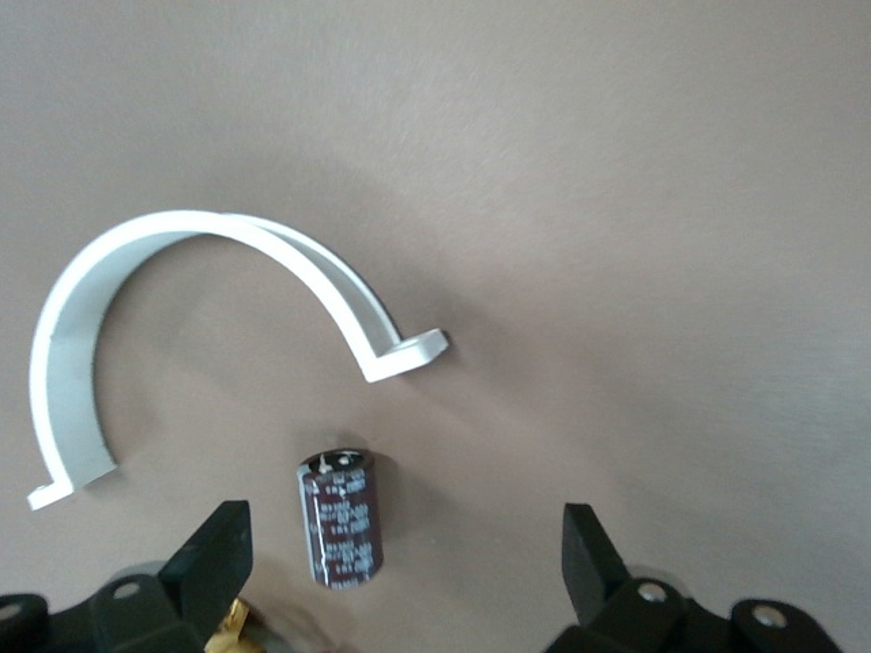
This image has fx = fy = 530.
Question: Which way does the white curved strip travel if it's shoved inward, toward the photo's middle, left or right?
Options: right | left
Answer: right

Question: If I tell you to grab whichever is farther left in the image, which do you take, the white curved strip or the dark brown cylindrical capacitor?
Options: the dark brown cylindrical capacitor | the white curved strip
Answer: the white curved strip

